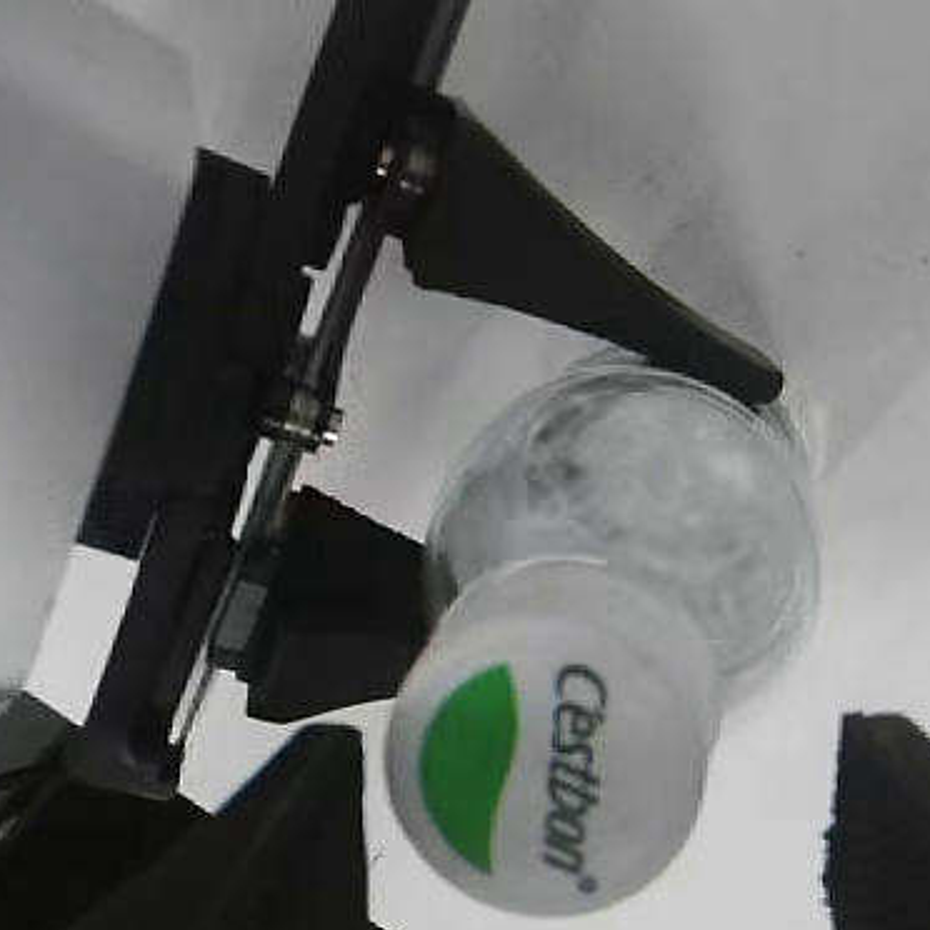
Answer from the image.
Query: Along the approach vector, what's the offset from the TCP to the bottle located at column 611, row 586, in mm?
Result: About 13mm.
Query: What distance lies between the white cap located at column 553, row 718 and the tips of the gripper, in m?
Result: About 0.013m.
